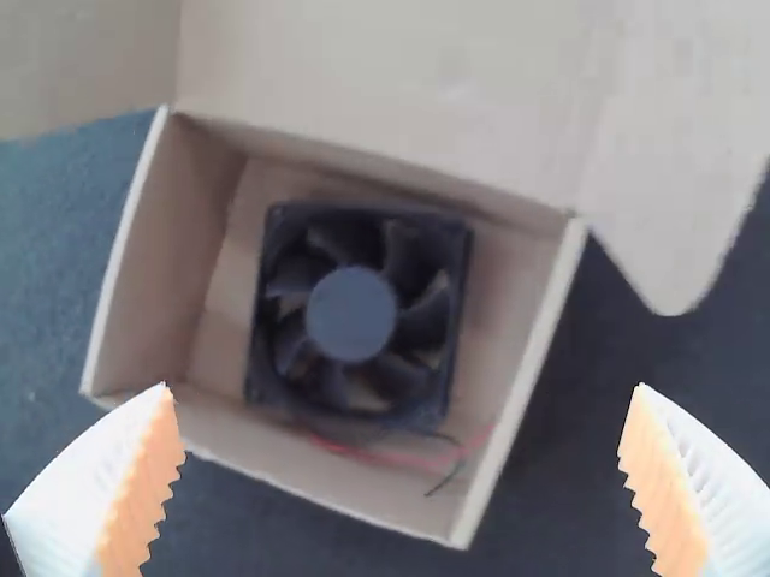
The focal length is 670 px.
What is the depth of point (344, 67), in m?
0.214
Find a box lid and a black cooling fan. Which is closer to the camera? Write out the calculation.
Box lid: at (616, 113), depth ≈ 19.3 cm
Black cooling fan: at (356, 311), depth ≈ 29.4 cm
Comparison: 19.3 < 29.4
Answer: box lid
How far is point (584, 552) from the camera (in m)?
0.303
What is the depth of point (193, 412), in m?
0.290
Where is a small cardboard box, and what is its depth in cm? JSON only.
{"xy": [551, 119], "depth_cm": 20.5}
